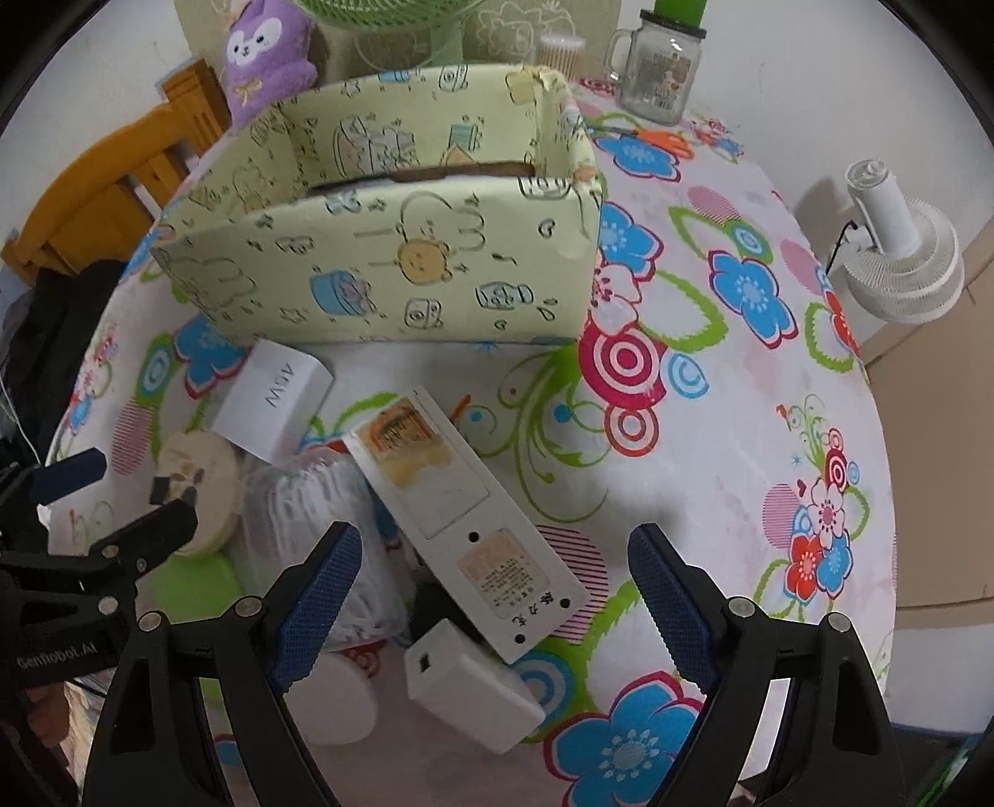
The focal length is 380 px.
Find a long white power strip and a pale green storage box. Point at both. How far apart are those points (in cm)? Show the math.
Long white power strip: pixel (466, 516), depth ~ 14.8 cm
Pale green storage box: pixel (398, 274), depth ~ 13.7 cm
Offset in the image plane ~ 9.8 cm
Depth offset = 14.8 - 13.7 = 1.1 cm
Straight-line distance = sqrt(offset in the image plane**2 + depth offset**2) = sqrt(9.8**2 + 1.1**2) = 9.9 cm
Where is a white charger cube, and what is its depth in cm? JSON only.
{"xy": [466, 689], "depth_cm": 10.6}
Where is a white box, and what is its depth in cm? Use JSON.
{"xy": [274, 401], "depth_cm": 15.9}
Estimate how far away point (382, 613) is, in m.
0.14
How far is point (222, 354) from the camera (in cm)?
19.6
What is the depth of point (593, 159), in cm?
11.1
